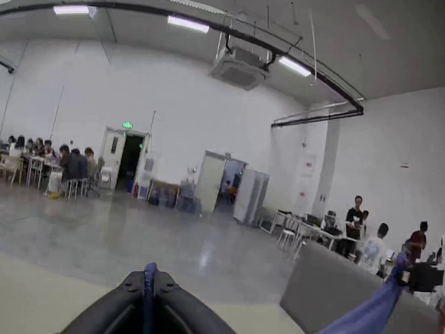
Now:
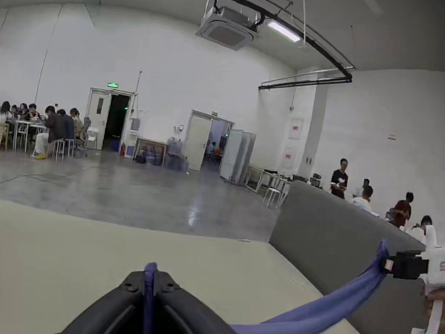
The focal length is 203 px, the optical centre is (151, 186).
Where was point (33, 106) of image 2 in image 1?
[48, 143]
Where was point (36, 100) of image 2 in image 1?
[52, 134]
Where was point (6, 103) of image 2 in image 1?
[22, 138]
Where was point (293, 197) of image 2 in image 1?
[306, 261]
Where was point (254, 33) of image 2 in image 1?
[266, 72]
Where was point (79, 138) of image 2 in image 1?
[93, 177]
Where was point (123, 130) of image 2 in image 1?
[137, 170]
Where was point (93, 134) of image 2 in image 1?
[106, 174]
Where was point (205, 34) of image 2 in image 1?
[218, 75]
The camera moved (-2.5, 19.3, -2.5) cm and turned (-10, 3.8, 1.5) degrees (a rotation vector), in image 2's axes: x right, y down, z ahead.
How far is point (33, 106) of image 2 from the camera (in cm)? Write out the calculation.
Match in image 1: (48, 143)
Lens distortion: too large to triangulate
Depth by eye ≈ 496.9 cm
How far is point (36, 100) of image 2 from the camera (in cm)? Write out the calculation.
Match in image 1: (52, 134)
Lens distortion: too large to triangulate
Depth by eye ≈ 606.6 cm
